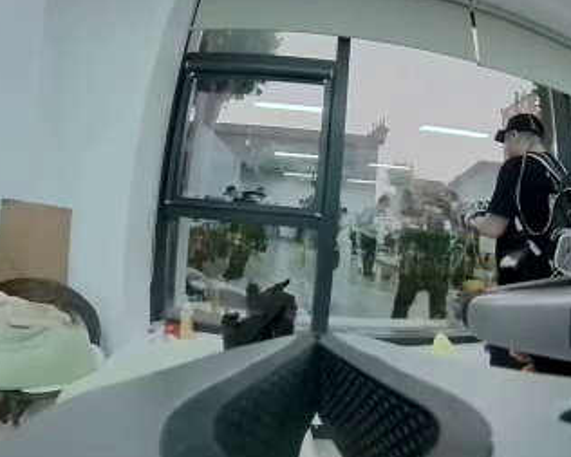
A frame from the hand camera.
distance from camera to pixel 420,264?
147.2 cm.

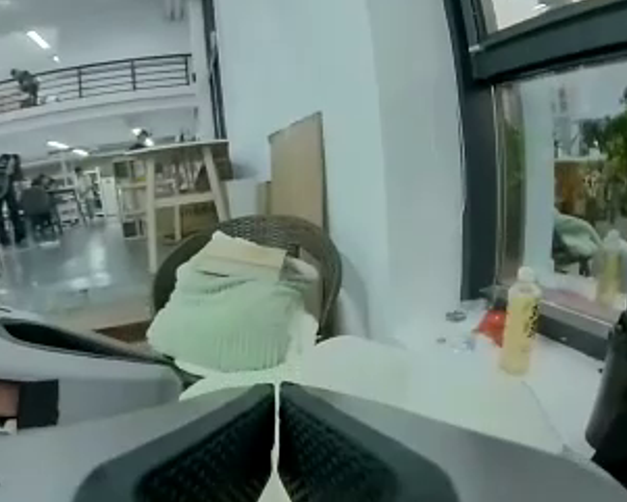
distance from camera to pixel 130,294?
162.1 cm.

